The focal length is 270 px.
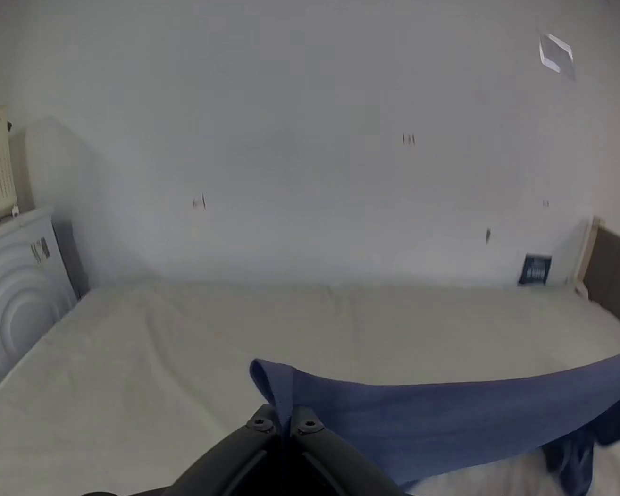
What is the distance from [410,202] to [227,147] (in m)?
0.57

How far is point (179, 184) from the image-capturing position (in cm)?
79.1

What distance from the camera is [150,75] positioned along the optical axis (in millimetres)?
663

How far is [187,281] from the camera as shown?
2.977ft

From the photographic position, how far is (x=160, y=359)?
466 millimetres

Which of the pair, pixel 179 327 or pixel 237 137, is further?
pixel 237 137

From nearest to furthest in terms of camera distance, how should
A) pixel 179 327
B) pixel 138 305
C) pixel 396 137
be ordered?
pixel 179 327 → pixel 138 305 → pixel 396 137

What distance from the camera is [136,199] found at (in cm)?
80.6

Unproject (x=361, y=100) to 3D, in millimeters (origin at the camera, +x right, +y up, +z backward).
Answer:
(152, 427, -704)

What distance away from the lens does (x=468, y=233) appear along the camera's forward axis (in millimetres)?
826

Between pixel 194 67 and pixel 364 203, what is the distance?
67.6cm

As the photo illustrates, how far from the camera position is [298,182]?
78.8cm

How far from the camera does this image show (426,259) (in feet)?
2.83

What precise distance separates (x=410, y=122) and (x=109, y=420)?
101.0 centimetres

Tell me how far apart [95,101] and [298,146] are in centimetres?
76.7

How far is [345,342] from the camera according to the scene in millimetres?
549

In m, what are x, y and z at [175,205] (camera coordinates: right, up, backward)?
(-0.438, 0.150, -0.814)

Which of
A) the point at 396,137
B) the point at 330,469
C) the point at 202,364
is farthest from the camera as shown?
the point at 396,137

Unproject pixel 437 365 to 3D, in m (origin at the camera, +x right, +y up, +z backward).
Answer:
(0.267, -0.231, -0.477)

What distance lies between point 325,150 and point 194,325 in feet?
1.95

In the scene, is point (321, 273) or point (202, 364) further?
point (321, 273)

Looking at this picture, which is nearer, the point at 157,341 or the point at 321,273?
the point at 157,341

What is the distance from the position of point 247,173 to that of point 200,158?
0.16 meters
